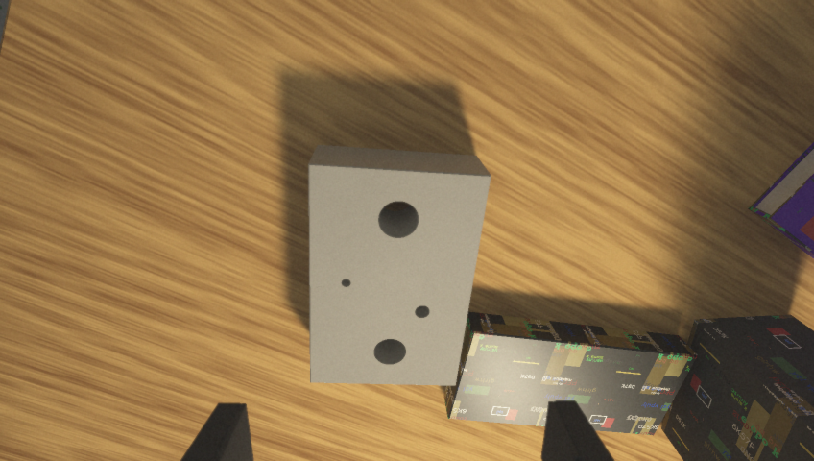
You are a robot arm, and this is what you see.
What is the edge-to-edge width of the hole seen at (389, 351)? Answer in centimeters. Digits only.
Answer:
1.6
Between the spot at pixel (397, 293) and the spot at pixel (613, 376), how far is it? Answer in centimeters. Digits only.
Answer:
14.1
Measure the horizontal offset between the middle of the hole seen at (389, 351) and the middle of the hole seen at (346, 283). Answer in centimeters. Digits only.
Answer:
4.5
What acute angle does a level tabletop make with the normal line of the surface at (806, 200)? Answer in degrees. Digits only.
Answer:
90
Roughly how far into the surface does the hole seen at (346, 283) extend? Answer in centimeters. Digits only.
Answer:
0.3
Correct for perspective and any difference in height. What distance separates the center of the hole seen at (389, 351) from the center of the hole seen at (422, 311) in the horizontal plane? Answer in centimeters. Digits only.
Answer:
2.8
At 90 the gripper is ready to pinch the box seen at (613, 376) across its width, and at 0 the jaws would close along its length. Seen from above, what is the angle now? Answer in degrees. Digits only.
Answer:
9
